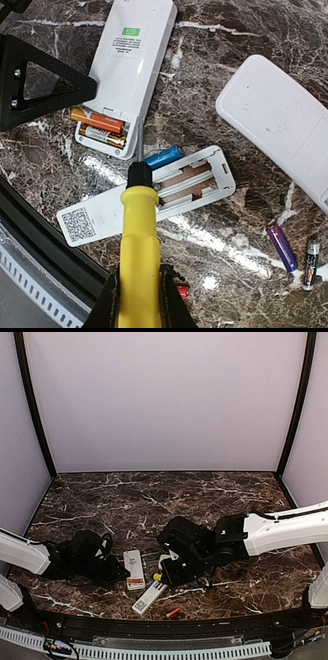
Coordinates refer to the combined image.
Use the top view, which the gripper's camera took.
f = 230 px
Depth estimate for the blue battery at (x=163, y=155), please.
~17.1 cm
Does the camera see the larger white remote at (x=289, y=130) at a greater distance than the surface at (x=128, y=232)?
Yes
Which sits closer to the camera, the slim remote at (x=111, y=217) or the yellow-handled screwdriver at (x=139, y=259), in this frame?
The yellow-handled screwdriver
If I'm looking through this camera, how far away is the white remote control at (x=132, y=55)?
~16.4 cm
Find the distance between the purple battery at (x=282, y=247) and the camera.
~15.1 cm
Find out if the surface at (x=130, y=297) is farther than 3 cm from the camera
Yes
